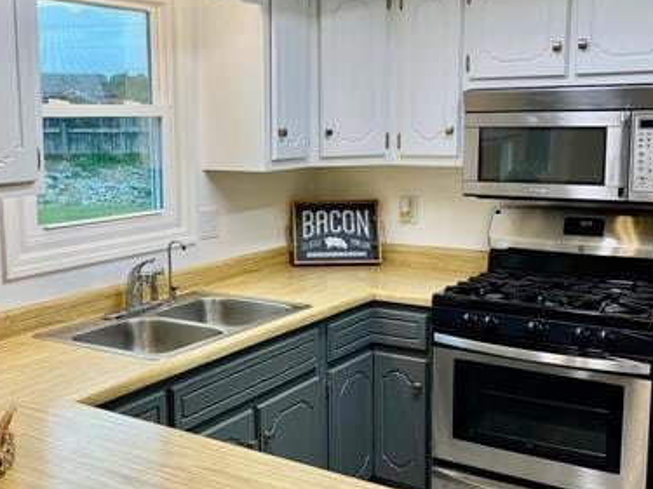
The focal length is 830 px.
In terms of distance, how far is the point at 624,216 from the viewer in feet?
10.7

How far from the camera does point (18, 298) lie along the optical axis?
2.53m

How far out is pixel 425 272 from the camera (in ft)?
12.0

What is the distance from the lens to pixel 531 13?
10.2ft

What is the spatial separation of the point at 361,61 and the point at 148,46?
871 millimetres

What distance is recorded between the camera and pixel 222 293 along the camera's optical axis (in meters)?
3.10

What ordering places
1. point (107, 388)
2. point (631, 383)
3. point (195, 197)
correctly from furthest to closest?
point (195, 197) > point (631, 383) > point (107, 388)

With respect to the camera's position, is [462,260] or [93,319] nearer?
[93,319]

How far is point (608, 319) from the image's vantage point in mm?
2743

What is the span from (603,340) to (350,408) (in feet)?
3.06

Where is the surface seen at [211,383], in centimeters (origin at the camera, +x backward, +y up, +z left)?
(-236, -40, 33)

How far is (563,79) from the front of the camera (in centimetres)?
310

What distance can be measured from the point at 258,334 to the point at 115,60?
1.16 m

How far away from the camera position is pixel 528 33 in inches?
123

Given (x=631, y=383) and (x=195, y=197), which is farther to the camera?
(x=195, y=197)

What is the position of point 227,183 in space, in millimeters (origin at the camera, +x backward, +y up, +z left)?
(-3398, 251, 410)

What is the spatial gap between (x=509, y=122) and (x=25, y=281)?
5.95ft

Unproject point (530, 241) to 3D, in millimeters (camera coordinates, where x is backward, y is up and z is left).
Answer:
(-3442, 15, -818)

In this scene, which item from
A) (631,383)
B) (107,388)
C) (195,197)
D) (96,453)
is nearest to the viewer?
(96,453)

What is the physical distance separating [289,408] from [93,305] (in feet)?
2.45

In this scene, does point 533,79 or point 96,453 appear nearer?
point 96,453

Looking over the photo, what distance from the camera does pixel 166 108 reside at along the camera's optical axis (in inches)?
123

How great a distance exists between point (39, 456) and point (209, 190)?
6.09ft
